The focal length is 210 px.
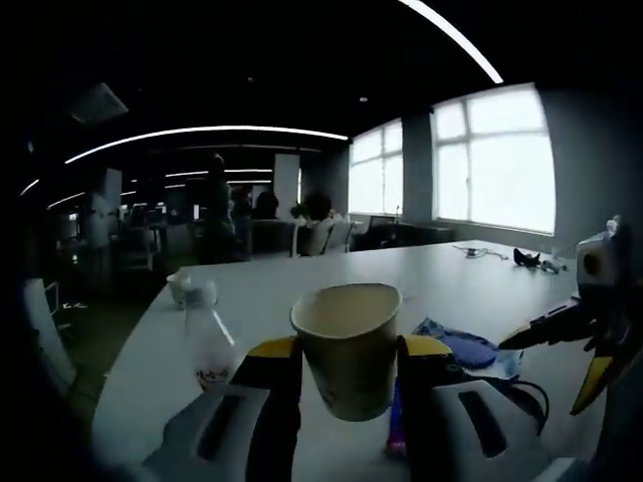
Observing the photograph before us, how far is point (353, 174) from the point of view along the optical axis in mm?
4495

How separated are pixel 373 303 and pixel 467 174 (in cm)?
281.9

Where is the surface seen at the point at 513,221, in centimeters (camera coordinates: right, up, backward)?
(189.9, 29.2, -178.2)

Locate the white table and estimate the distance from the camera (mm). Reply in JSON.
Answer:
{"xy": [281, 301], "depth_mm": 520}

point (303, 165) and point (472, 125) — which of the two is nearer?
point (472, 125)

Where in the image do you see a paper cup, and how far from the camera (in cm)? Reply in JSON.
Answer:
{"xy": [348, 347], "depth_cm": 8.8}

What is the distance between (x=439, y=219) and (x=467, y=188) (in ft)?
1.948

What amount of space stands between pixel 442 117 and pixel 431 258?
258.6cm

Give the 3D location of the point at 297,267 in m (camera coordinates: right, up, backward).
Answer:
(-0.178, -0.079, -0.837)

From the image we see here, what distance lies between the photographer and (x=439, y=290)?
23.47 inches

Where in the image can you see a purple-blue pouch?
[457,349]

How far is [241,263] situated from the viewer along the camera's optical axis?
34.59 inches

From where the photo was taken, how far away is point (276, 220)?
1674mm

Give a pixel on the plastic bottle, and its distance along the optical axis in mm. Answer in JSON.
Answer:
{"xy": [208, 351], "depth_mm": 132}

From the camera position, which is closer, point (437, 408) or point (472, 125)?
point (437, 408)

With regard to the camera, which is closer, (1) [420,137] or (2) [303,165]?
(1) [420,137]

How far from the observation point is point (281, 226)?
5.551 ft

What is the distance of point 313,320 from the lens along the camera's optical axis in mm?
126

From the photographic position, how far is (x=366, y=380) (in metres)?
0.096

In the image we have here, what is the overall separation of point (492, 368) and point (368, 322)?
0.277 m

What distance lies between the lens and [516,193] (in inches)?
66.96
